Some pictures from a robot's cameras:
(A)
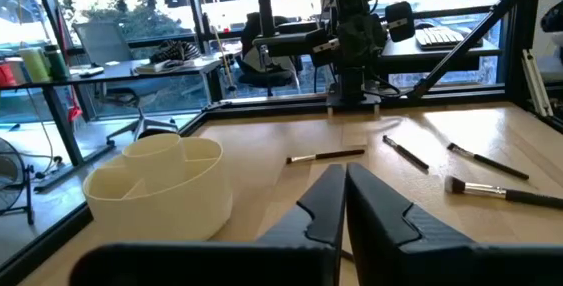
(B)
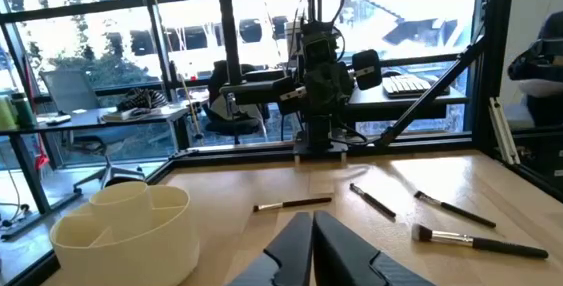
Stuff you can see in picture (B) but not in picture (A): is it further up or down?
up

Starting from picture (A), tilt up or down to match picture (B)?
up

